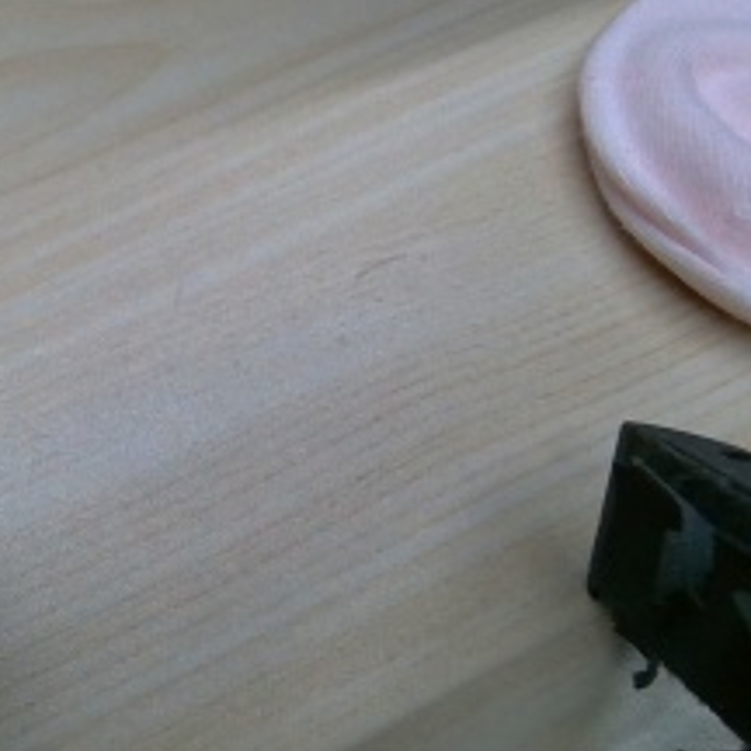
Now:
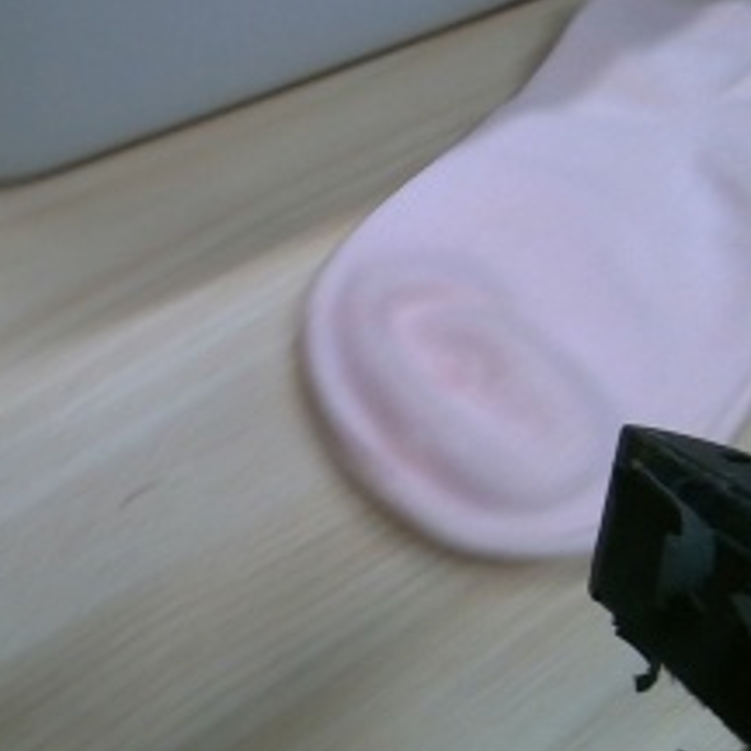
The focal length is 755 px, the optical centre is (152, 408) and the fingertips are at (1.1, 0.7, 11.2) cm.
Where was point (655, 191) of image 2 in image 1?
out of view
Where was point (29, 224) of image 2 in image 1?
out of view
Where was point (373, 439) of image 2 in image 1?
[679, 216]
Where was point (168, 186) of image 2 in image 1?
out of view
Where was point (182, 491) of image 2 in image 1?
[434, 265]
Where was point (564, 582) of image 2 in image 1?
out of view
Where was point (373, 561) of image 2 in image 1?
[682, 354]
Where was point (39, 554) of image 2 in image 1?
[260, 321]
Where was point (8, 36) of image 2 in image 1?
out of view
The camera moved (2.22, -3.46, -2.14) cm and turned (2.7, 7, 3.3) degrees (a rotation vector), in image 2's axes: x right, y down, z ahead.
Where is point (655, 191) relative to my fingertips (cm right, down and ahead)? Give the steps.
Same point in image 1: out of view, so can't triangulate
Depth by eye ≈ 18.7 cm
Right of the camera = (x − centre x) × depth / focal length = (655 − 152) × 18.7 / 755 = 12.5 cm
Down from the camera = (y − centre y) × depth / focal length = (191 − 408) × 18.7 / 755 = -5.4 cm
From the fingertips = (right, down, depth) − fingertips = (12.5, -5.4, 18.7) − (1.1, 0.7, 11.2) = (11.4, -6.1, 7.5) cm
If I closed now, would that point be between the fingertips? no
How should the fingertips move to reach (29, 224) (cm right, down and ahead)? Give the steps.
Same point in image 1: out of view, so can't triangulate
Depth by eye ≈ 17.1 cm
Right of the camera = (x − centre x) × depth / focal length = (29 − 152) × 17.1 / 755 = -2.8 cm
Down from the camera = (y − centre y) × depth / focal length = (224 − 408) × 17.1 / 755 = -4.2 cm
From the fingertips = (right, down, depth) − fingertips = (-2.8, -4.2, 17.1) − (1.1, 0.7, 11.2) = (-3.9, -4.9, 5.9) cm
If I closed now, would that point be between the fingertips? no
